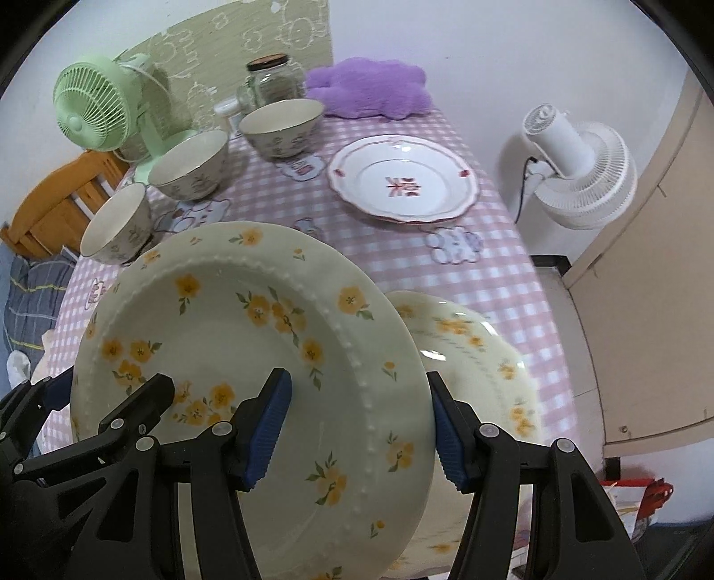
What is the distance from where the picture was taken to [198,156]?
12.48 inches

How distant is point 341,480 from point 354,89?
1.691 ft

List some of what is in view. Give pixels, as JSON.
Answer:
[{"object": "white fan", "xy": [575, 165]}]

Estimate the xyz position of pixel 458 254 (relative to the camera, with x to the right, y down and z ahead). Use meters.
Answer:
(0.107, -0.053, 0.268)

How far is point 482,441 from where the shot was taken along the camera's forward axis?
7.1 cm

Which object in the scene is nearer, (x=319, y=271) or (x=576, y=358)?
(x=319, y=271)

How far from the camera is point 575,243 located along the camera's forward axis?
91.7cm

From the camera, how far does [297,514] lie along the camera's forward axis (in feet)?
0.329

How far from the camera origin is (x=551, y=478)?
2.03 inches

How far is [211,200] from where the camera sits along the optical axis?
0.329 m

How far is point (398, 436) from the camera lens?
9.4 centimetres

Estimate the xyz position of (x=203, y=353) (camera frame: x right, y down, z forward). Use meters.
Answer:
(-0.084, 0.026, 0.135)

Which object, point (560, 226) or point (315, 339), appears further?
point (560, 226)

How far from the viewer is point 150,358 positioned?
131 millimetres

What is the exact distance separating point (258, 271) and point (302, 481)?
10.1 cm

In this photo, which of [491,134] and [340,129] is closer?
[340,129]

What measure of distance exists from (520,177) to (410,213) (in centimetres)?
62.1

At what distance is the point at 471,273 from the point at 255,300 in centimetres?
21.1
